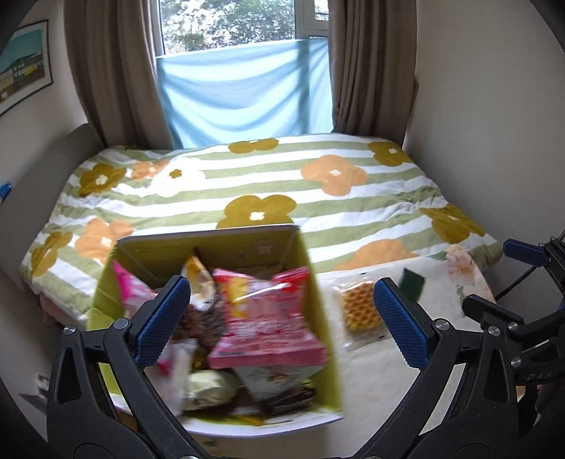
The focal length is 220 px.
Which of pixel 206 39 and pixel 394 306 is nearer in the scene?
pixel 394 306

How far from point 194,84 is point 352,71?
3.123 feet

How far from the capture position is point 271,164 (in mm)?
1001

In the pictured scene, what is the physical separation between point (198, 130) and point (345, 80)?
0.967 metres

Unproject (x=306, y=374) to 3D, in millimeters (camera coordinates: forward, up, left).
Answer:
(204, -183, -28)

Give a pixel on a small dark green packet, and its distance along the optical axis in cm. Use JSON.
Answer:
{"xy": [413, 284], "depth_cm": 35.6}

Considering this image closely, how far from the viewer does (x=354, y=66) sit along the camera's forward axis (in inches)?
39.94

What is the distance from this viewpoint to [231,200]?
2.736ft

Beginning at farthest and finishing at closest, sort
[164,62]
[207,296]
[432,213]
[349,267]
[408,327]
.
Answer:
[164,62] → [432,213] → [349,267] → [207,296] → [408,327]

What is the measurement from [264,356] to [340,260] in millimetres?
487

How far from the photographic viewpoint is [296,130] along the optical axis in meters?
1.358

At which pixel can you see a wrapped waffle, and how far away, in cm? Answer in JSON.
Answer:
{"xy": [360, 311], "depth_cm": 31.7}

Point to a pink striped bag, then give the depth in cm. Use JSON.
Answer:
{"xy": [268, 325], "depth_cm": 19.9}

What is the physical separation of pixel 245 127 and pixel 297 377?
1344 millimetres

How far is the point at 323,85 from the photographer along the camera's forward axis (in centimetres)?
117.4

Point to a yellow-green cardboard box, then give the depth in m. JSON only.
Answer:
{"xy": [319, 318], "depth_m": 0.226}

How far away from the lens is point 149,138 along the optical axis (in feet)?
3.769

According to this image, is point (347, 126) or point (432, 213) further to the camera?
point (347, 126)

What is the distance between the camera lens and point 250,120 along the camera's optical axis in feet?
4.165

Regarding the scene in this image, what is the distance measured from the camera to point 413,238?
2.082 feet

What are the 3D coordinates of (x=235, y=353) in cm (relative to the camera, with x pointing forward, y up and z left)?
(17.7, -13.2, 4.6)

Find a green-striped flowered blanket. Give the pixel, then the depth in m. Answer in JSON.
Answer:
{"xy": [268, 191], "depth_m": 0.868}
